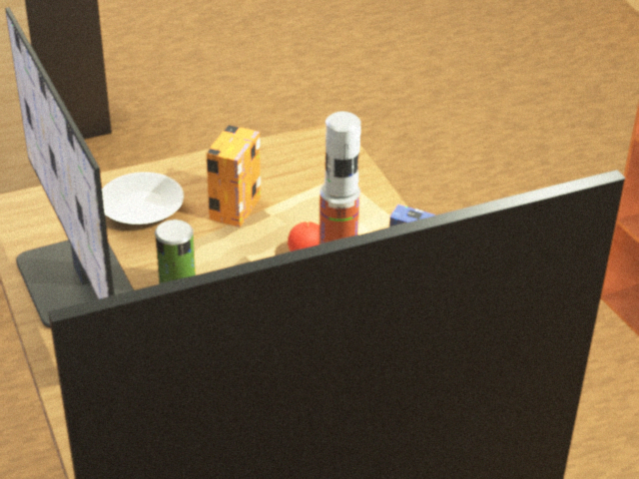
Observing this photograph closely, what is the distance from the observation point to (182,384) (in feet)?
5.454

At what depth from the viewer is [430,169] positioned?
3794 mm

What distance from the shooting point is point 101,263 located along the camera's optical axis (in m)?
1.995

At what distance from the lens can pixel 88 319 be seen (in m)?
1.535

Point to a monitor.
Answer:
(66, 193)

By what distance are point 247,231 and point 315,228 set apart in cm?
16.0

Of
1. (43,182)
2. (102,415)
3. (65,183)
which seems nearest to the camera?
(102,415)

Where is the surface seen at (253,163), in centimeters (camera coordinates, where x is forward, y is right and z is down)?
(240.8, -12.4, -14.3)

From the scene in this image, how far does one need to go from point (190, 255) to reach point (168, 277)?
58 mm

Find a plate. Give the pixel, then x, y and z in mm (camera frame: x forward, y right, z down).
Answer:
(142, 198), at (2485, -343, -80)

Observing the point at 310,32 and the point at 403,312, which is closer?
the point at 403,312

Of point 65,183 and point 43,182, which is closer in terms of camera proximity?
point 65,183

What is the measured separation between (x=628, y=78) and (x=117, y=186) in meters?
2.255

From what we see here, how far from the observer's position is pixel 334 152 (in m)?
2.002

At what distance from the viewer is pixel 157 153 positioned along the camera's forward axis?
3836mm

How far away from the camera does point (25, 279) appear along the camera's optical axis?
2.284 m

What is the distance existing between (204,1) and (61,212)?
2478 mm

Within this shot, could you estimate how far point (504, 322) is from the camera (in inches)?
72.53

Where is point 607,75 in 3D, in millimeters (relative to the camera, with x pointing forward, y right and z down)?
(4218, 945, -539)
